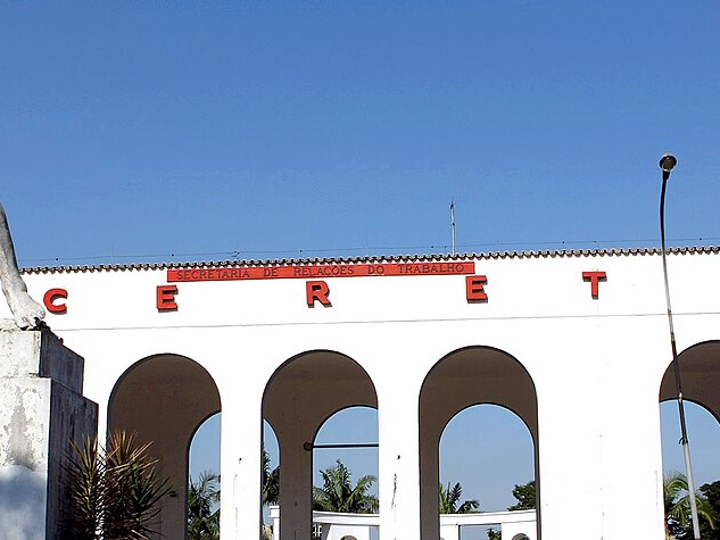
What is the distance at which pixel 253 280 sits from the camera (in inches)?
1099

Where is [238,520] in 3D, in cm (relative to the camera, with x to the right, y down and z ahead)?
(-235, 483, 2713)

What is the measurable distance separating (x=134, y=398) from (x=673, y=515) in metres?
32.4

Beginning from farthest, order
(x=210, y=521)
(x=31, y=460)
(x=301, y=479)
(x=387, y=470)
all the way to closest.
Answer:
(x=210, y=521), (x=301, y=479), (x=387, y=470), (x=31, y=460)

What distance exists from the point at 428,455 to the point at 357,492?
3903cm

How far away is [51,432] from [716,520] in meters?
54.3

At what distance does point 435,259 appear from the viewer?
27.7 meters

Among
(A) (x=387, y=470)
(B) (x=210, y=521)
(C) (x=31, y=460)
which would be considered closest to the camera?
(C) (x=31, y=460)

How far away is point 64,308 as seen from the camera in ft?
91.7

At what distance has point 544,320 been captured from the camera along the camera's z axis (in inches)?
1082

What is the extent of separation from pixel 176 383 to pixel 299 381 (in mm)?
2859

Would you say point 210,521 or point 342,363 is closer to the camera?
point 342,363

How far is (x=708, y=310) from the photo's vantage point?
2729cm

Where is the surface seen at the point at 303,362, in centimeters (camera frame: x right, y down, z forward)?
(-124, 201, 3052)

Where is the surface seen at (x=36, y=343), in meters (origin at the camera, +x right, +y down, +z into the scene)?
(-2.32, 0.53, 10.08)

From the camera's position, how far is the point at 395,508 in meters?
26.9

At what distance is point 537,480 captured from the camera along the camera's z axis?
1117 inches

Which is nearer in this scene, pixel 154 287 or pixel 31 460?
pixel 31 460

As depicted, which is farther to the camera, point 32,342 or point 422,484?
point 422,484

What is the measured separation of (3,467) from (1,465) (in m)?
0.02

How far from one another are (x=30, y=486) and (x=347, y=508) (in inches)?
2382

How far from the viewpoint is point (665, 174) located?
24630 millimetres

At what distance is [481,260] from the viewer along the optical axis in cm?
2767
